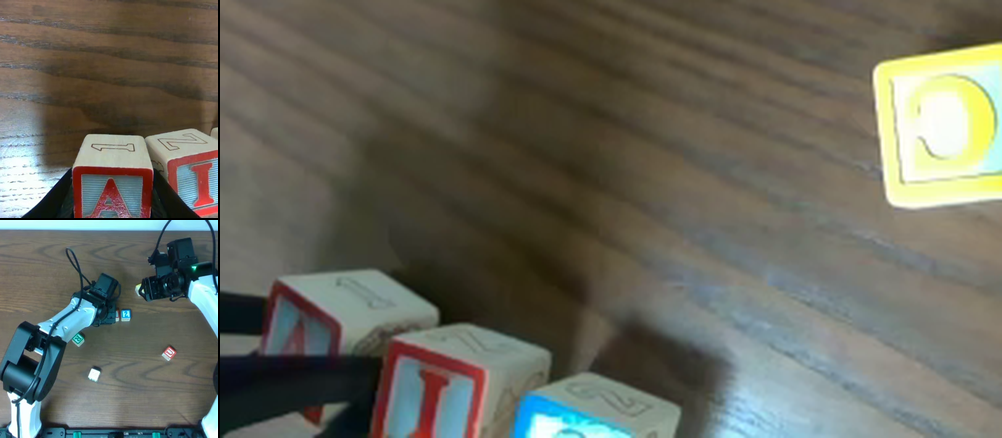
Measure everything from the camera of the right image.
viewer distance to the yellow block at x=950, y=124: 16.3 centimeters
line length point x=287, y=14 to point x=368, y=171: 5.7 centimeters
sensor-to-point x=584, y=234 distance: 23.3 centimeters
farther from viewpoint point x=231, y=98 vs point x=595, y=53: point x=231, y=98
